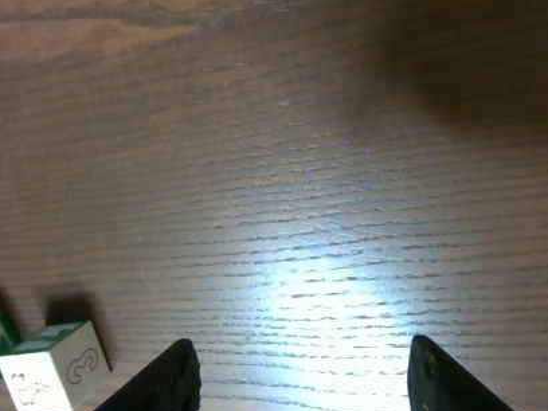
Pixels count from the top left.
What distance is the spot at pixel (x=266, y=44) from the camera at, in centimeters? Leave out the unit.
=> 16.1
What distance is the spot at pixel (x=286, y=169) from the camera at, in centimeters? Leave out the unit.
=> 17.0
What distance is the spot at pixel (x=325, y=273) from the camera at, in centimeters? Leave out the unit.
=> 17.5
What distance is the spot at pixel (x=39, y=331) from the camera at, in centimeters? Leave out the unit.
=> 21.8
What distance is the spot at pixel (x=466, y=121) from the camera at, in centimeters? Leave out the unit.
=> 14.8
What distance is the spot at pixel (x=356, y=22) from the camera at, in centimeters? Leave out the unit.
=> 15.1
